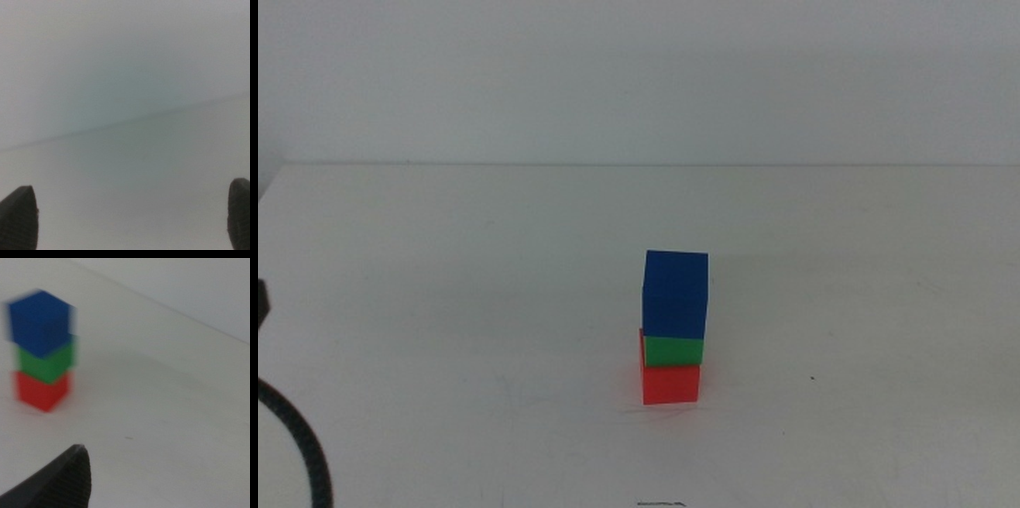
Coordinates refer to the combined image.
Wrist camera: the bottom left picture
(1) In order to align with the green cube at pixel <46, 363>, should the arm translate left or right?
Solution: Left
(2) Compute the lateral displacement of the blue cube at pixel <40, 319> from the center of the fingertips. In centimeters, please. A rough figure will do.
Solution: Left 15 centimeters
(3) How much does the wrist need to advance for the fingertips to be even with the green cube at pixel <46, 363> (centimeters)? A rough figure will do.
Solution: 26 centimeters
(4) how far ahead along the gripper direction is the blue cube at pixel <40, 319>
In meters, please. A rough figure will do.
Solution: 0.24 meters
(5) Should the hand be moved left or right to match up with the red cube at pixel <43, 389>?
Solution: Left
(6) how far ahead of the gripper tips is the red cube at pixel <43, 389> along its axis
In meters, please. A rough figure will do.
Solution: 0.28 meters
